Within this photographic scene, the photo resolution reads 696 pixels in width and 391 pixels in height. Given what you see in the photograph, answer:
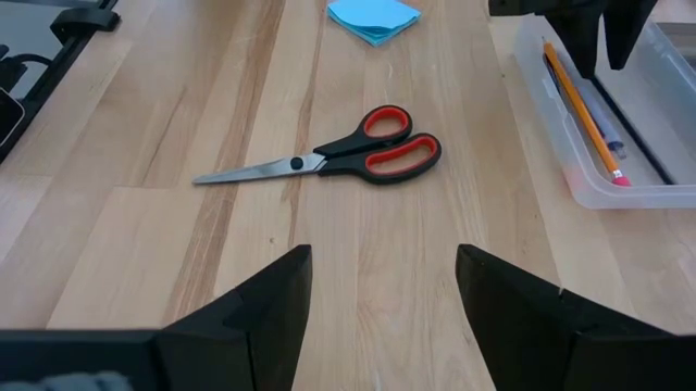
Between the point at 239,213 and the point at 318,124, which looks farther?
the point at 318,124

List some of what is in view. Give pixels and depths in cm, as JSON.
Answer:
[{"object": "red-handled scissors", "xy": [338, 158], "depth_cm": 28.0}]

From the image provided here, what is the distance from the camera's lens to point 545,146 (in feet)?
1.01

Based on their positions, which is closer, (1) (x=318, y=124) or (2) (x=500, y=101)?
(1) (x=318, y=124)

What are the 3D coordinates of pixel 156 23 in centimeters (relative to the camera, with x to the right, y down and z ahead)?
(-20.4, -18.4, 36.9)

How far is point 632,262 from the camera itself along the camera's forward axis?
25.3 cm

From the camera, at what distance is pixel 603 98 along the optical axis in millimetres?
339

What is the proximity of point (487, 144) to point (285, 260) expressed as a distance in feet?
0.85

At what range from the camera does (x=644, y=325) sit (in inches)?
2.37

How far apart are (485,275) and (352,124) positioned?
9.41 inches

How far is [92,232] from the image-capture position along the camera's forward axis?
24.3cm

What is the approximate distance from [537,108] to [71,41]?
0.46 m

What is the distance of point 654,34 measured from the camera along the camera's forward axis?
1.137 feet

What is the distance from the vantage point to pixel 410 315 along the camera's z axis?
0.23 meters

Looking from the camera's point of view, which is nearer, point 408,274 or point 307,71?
point 408,274

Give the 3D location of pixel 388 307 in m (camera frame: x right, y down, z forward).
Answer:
(0.025, 0.071, 0.227)

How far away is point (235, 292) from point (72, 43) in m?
0.41

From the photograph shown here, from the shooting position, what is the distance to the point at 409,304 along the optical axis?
0.752 ft
